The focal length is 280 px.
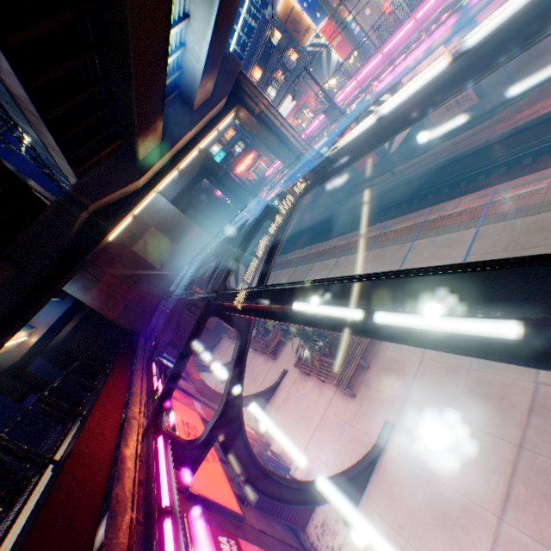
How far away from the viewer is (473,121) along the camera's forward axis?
16.9m

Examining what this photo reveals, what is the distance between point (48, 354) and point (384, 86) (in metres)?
47.7

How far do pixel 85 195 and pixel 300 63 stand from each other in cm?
3122

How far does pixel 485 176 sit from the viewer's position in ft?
48.8

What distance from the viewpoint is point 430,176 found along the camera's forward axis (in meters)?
18.2

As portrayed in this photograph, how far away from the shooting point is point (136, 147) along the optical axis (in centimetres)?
1658

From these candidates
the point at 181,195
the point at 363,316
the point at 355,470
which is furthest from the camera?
the point at 181,195

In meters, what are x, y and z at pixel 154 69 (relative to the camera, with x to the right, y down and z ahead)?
(-5.22, -8.89, 11.88)

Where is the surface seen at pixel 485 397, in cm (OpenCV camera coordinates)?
(539, 313, 708)

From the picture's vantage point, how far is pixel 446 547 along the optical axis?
5840 millimetres

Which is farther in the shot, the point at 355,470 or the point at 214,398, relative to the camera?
the point at 214,398

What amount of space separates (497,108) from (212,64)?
54.9 ft

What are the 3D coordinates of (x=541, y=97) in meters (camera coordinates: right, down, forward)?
(13.05, -8.71, 13.49)

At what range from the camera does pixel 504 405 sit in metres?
6.65

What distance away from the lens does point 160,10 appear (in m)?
9.65

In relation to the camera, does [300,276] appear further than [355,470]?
Yes

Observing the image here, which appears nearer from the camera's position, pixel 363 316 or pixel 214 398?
pixel 363 316

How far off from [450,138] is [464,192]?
17.3ft

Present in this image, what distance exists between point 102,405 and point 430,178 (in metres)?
21.0

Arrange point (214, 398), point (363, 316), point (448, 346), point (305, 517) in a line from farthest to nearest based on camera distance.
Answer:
point (214, 398), point (305, 517), point (363, 316), point (448, 346)

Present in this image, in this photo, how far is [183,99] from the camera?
62.8ft

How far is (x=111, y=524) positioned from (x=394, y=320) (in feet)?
16.9

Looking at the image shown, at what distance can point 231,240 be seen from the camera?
11367 millimetres
